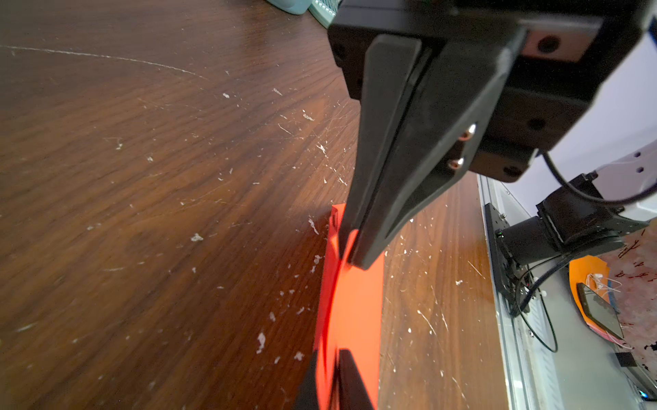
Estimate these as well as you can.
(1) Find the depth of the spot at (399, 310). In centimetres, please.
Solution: 19.3cm.
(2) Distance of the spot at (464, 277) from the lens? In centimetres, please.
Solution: 28.5cm.
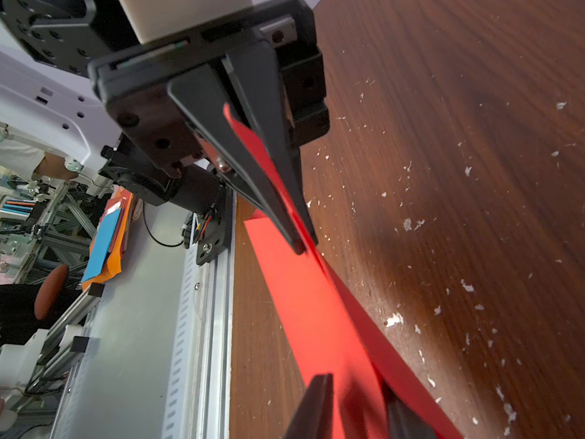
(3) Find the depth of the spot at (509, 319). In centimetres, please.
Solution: 14.5cm.
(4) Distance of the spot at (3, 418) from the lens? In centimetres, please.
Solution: 81.2cm.
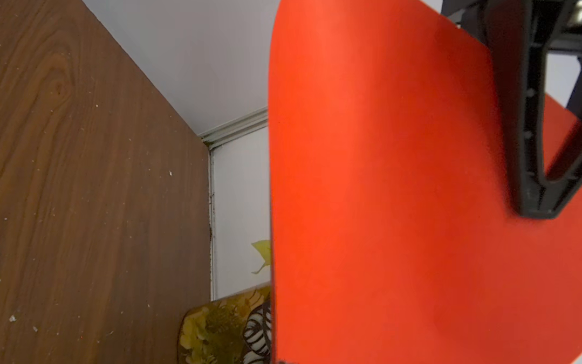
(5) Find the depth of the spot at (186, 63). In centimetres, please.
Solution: 70.2cm.
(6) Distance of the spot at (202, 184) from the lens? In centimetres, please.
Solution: 87.0cm.
